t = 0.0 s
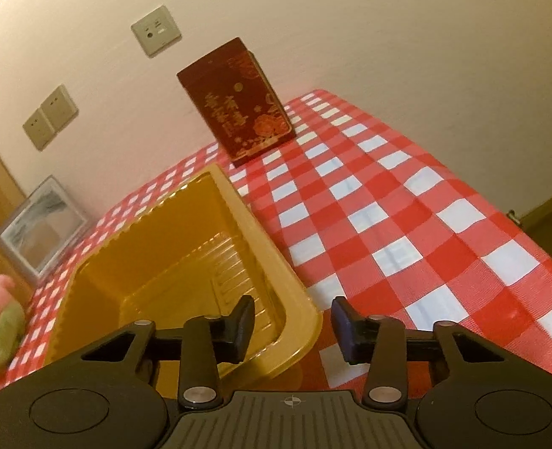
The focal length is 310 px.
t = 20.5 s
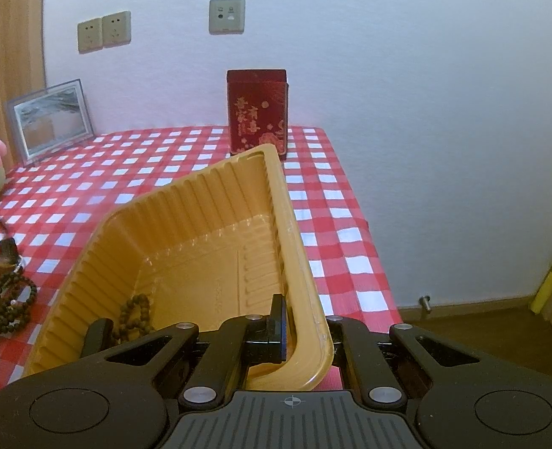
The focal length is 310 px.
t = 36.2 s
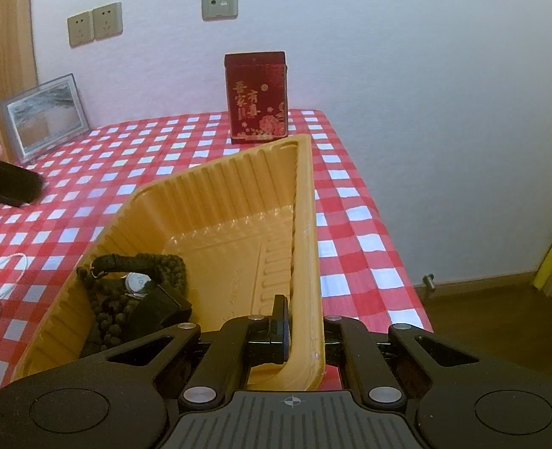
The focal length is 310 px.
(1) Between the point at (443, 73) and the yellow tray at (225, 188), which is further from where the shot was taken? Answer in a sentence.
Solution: Of the yellow tray at (225, 188) and the point at (443, 73), the camera is farther from the point at (443, 73).
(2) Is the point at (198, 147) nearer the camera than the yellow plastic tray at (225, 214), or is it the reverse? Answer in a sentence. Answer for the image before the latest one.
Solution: Between the point at (198, 147) and the yellow plastic tray at (225, 214), the one closer to the camera is the yellow plastic tray at (225, 214).
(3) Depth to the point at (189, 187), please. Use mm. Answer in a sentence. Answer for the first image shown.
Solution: The picture puts the point at (189, 187) at a depth of 321 millimetres.
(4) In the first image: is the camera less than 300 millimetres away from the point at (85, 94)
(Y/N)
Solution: N
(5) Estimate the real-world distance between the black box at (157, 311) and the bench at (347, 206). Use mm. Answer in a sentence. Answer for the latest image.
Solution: The estimated distance from the bench at (347, 206) to the black box at (157, 311) is 280 millimetres.
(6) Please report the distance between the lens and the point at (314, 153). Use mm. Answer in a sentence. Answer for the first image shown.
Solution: Relative to the camera, the point at (314, 153) sits at a depth of 377 millimetres.
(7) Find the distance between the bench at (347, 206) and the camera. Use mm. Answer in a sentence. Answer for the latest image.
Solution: The camera sees the bench at (347, 206) at a depth of 390 millimetres.
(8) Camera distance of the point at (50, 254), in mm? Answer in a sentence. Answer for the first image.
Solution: Seen from the camera, the point at (50, 254) lies at a depth of 583 millimetres.
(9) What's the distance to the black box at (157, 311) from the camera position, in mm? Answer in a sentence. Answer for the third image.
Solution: The black box at (157, 311) sits 172 millimetres from the camera.
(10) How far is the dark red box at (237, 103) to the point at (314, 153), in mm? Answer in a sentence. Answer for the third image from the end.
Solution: The 3D distance between the dark red box at (237, 103) and the point at (314, 153) comes to 133 millimetres.
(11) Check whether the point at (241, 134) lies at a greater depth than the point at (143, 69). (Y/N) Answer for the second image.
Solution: N
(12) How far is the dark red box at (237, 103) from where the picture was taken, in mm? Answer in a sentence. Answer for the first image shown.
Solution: The depth of the dark red box at (237, 103) is 414 millimetres.
